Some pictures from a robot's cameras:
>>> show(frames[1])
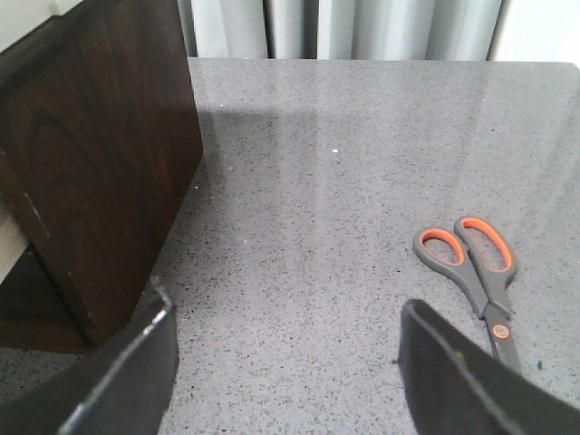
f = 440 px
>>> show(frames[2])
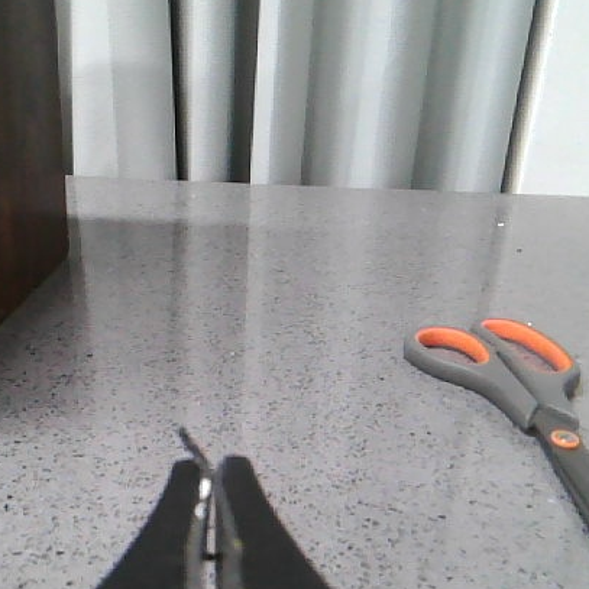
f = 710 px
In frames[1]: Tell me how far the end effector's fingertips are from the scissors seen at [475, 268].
0.288 m.
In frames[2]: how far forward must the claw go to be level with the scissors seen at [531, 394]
0.188 m ahead.
